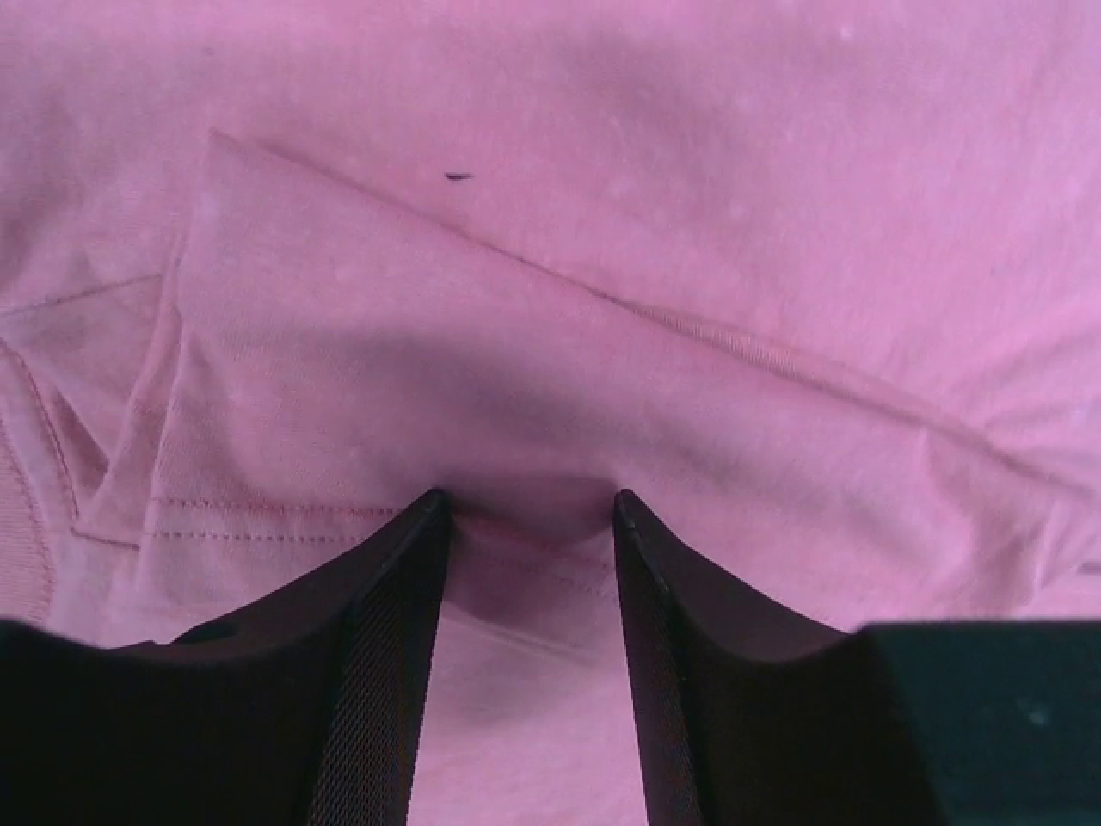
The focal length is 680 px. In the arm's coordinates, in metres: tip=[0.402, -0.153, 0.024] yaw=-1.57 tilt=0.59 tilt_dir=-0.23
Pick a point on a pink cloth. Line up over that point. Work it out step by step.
Pink cloth: at (759, 271)
Going straight down, the gripper lands at: (524, 498)
Error right in the image: about 0.051 m
Error up in the image: about 0.050 m
Image right, in the arm's axes = (cos(yaw), sin(yaw)) = (cos(-1.57), sin(-1.57)) = (0.001, -1.000)
Image up, in the arm's axes = (-sin(yaw), cos(yaw)) = (1.000, 0.001)
Move = error right * image right + error up * image up = 0.051 * (0.001, -1.000) + 0.050 * (1.000, 0.001) = (0.050, -0.051) m
Target = tip + move = (0.402, -0.153) + (0.050, -0.051) = (0.452, -0.204) m
Length of the move = sqrt(0.050^2 + (-0.051)^2) = 0.071 m
Lined up to begin with (within 0.02 m)? 0.071 >= 0.02, so no
